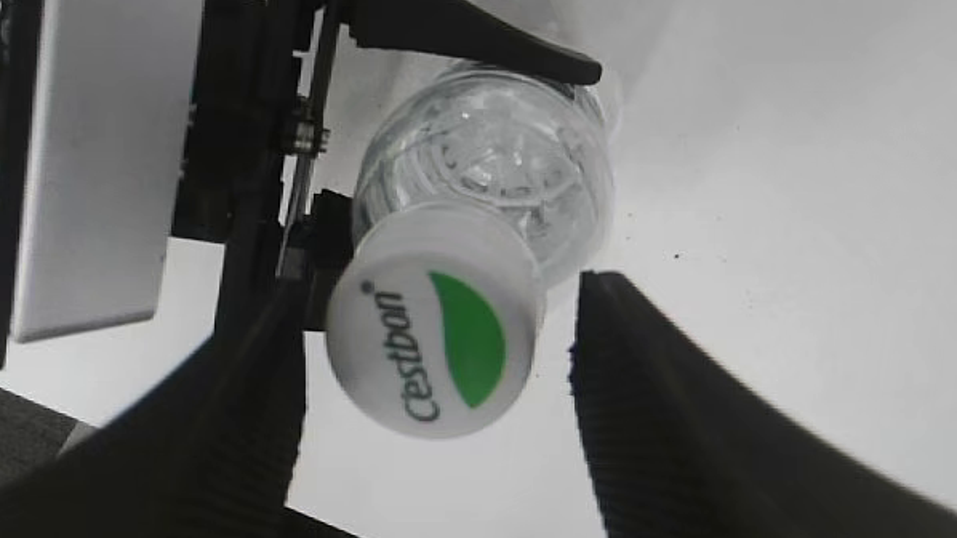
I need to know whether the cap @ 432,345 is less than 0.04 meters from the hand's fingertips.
Yes.
